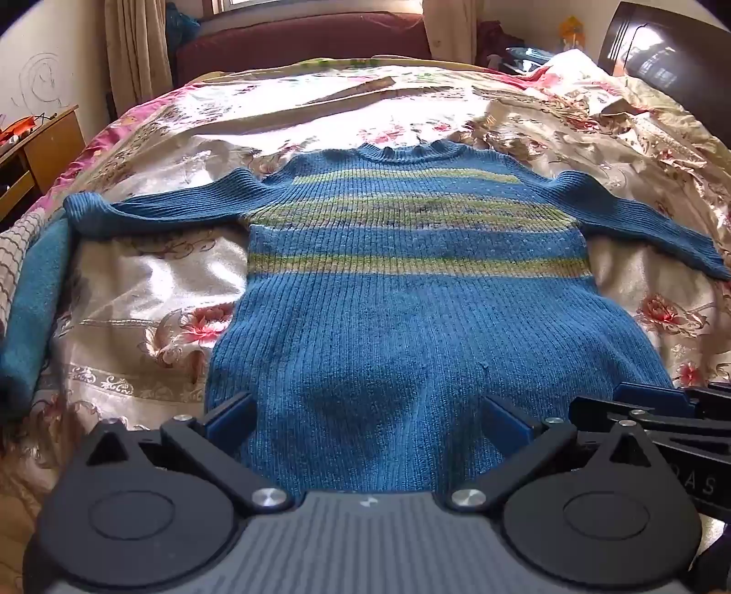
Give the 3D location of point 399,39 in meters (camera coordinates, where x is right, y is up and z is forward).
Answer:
(0.187, 1.668, 1.540)

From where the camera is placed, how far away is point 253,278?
27.7 cm

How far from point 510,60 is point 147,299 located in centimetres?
195.1

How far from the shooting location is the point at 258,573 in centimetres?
3.9

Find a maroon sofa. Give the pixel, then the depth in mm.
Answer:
(301, 41), 1519 mm

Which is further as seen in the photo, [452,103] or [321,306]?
[452,103]

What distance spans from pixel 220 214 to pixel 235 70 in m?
2.041

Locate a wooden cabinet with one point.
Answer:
[50,141]

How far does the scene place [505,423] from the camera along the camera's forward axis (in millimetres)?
110

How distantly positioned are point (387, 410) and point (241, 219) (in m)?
0.243

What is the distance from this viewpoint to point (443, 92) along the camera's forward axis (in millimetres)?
723

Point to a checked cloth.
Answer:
(14, 255)

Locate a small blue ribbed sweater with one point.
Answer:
[411, 292]

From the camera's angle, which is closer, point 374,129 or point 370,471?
point 370,471

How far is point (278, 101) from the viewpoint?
0.691 metres

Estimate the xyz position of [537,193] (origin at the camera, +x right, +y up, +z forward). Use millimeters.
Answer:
(208, 152, 361)

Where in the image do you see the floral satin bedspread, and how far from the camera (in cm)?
(151, 292), 25.5 cm

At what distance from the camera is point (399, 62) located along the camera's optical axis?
1.020 metres

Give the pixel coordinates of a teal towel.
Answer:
(36, 283)

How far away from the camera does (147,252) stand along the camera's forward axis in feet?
0.984

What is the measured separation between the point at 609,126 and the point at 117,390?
43.49 inches

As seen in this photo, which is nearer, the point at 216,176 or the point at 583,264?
the point at 583,264

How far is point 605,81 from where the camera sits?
0.667 m
